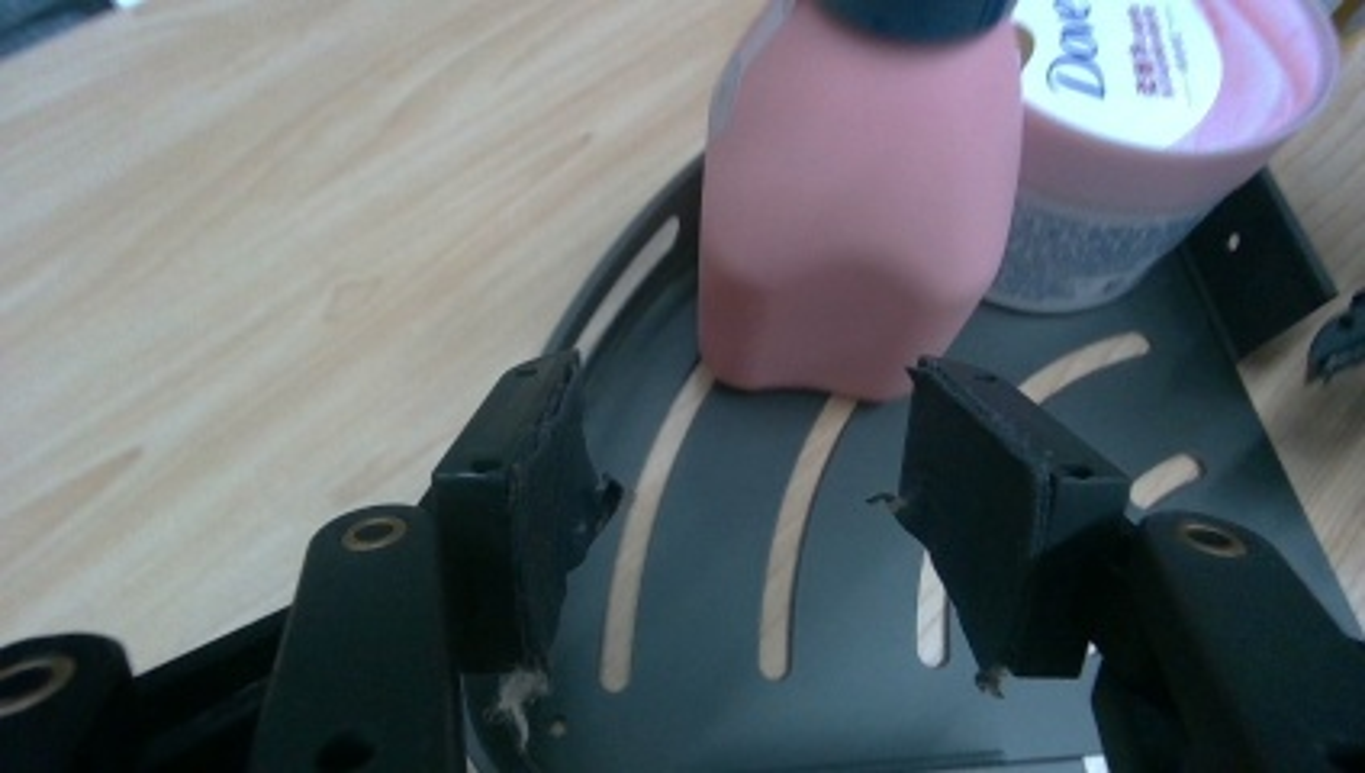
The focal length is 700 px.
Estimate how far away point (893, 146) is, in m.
0.135
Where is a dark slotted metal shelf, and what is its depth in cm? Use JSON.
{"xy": [716, 581], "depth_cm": 18.5}
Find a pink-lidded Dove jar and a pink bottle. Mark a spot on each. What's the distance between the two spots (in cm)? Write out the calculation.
Pink-lidded Dove jar: pixel (1160, 111), depth ≈ 16.3 cm
Pink bottle: pixel (861, 207), depth ≈ 14.1 cm
Offset across the image ≈ 8.2 cm
Depth offset = 16.3 − 14.1 = 2.2 cm
Distance = √(offset across the image² + depth offset²) = √(8.2² + 2.2²) = 8.5 cm
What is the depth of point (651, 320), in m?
0.218
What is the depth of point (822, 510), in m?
0.193
